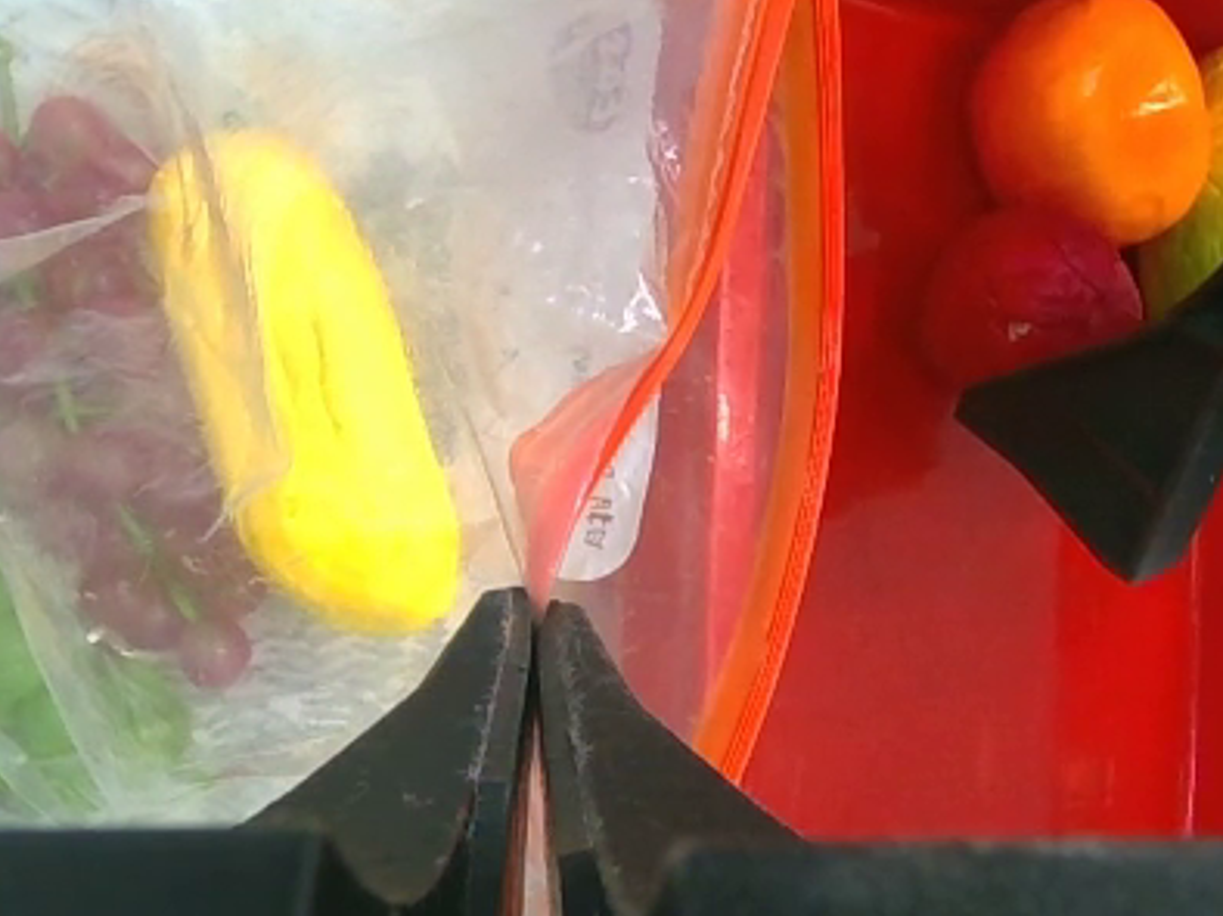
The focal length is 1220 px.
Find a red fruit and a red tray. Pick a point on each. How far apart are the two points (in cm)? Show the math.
Red fruit: at (1025, 290), depth ≈ 36.2 cm
Red tray: at (979, 684), depth ≈ 42.7 cm
Difference across the image ≈ 12.9 cm
Depth difference = 42.7 - 36.2 = 6.5 cm
Total distance = √(difference across the image² + depth difference²) = √(12.9² + 6.5²) = 14.4 cm
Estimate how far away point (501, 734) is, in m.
0.099
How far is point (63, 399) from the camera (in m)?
0.281
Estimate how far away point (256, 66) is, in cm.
30.7
